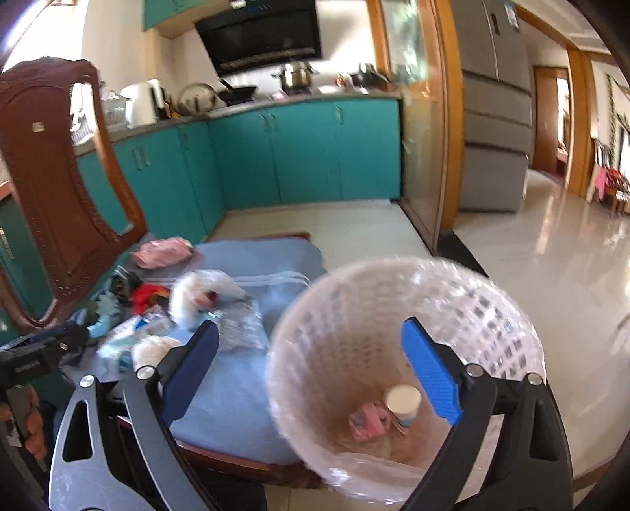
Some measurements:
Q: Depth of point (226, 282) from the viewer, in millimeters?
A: 317 mm
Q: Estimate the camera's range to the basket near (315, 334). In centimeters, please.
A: 26 cm
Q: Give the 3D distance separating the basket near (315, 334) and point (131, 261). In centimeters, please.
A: 44 cm
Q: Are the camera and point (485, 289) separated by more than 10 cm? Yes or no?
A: yes
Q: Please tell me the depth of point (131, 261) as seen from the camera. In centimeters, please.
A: 43 cm
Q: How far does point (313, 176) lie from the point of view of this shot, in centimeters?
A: 157 cm
